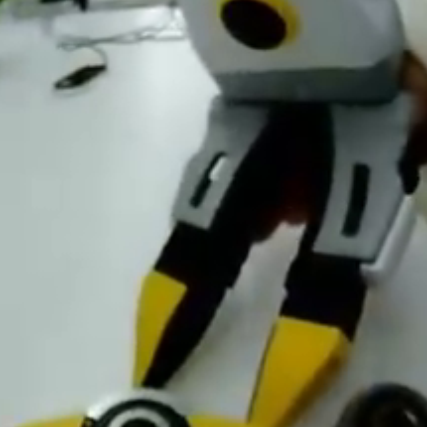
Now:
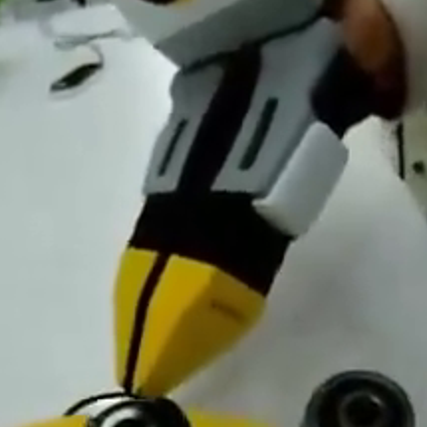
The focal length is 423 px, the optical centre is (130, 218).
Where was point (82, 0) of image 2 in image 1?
[84, 5]
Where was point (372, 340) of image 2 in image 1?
[393, 357]
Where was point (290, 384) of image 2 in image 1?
hidden
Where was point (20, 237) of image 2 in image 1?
[26, 232]
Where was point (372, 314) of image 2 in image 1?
[392, 332]
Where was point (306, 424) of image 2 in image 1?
out of view
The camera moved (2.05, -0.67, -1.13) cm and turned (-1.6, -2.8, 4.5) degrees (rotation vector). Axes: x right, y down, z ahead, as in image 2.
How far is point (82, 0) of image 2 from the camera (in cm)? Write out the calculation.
Match in image 1: (84, 5)
Lens distortion: too large to triangulate
Depth by eye ~ 184.6 cm
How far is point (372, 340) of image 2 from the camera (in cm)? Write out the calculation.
Match in image 1: (393, 357)
Lens distortion: too large to triangulate
Depth by eye ~ 16.0 cm
